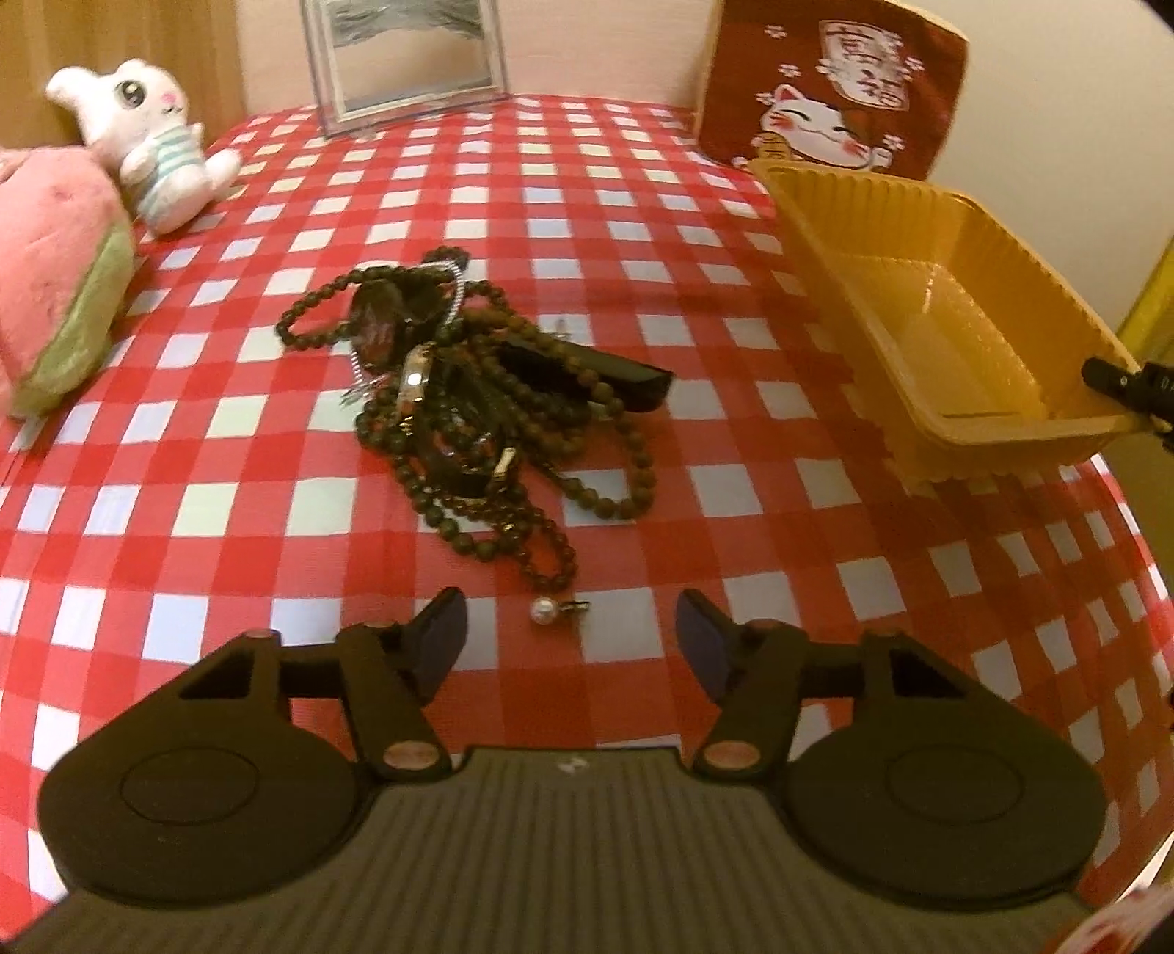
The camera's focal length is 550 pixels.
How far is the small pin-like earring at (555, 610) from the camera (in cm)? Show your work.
Actual span ~ 1.9 cm
Edges: (530, 610), (585, 610)
Apparent span = 585 - 530 = 55 px
Distance = focal length * actual span / apparent span = 550 * 1.9 / 55 = 19.0 cm
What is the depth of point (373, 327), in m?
0.237
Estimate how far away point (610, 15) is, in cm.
49.0
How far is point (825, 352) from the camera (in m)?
0.295
